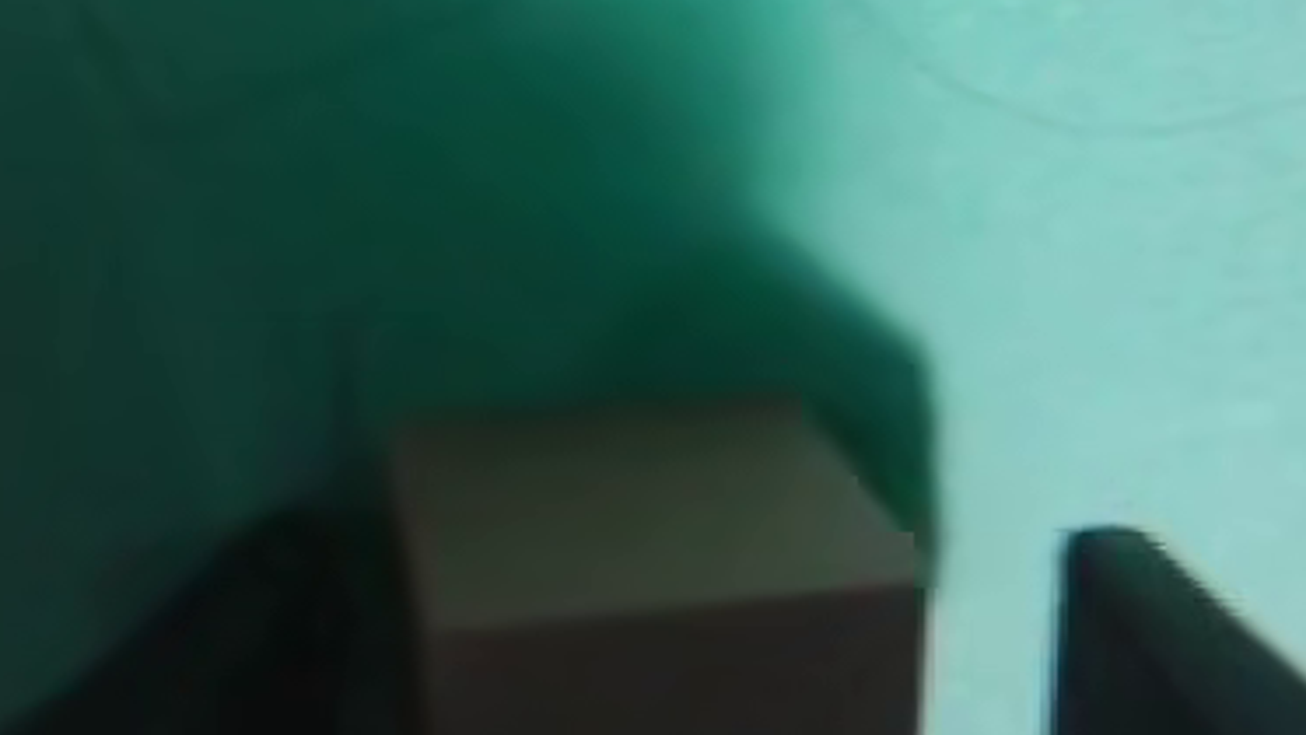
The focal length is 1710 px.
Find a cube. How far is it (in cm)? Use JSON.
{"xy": [653, 708], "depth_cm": 10.0}
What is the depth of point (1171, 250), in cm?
13.4
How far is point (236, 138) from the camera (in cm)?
11.4
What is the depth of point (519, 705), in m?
0.098
